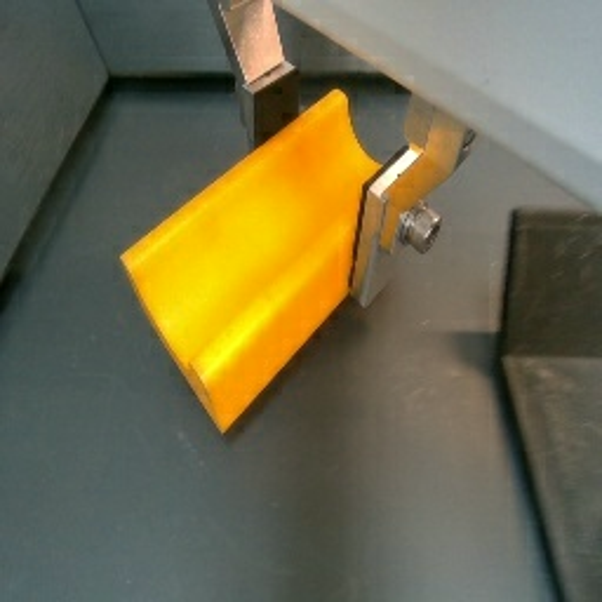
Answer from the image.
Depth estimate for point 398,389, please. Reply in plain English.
It's 0.14 m away.
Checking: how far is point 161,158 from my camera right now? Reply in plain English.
About 0.21 m.
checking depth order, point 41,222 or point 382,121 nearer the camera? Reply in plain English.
I'd say point 41,222.
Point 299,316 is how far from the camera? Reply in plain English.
0.12 m or so.
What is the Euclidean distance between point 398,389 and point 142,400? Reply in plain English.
About 0.10 m apart.
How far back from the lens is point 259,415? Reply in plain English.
It's about 0.13 m away.
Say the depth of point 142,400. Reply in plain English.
0.14 m or so.
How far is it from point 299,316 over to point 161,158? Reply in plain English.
Roughly 0.13 m.
